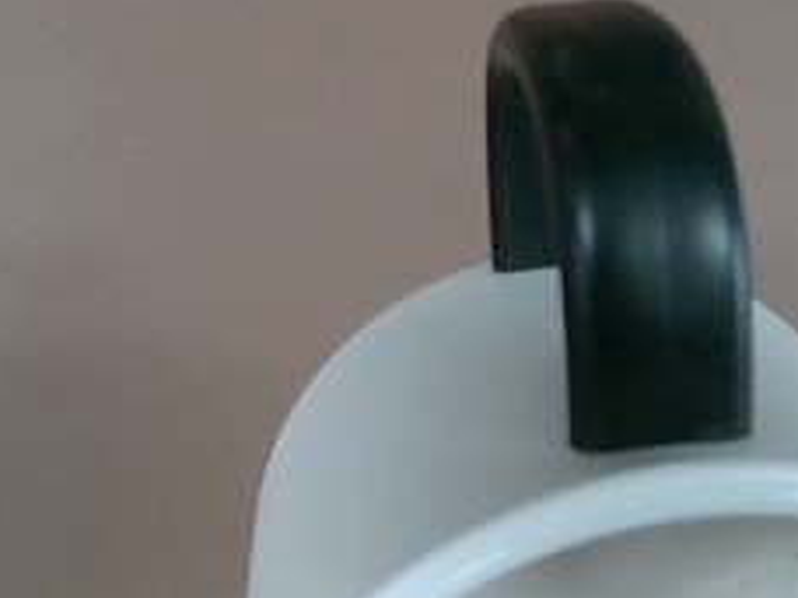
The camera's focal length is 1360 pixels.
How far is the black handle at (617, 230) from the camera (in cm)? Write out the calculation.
Actual size ≈ 4.2 cm
Edges: (595, 0), (639, 445)
Size in the image = √((639 - 595)² + (445 - 0)²) = 447 px
Distance = focal length · actual size / size in the image = 1360 · 4.2 / 447 = 12.8 cm
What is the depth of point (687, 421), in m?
0.117
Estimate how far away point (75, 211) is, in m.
0.407
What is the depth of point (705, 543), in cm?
18.9
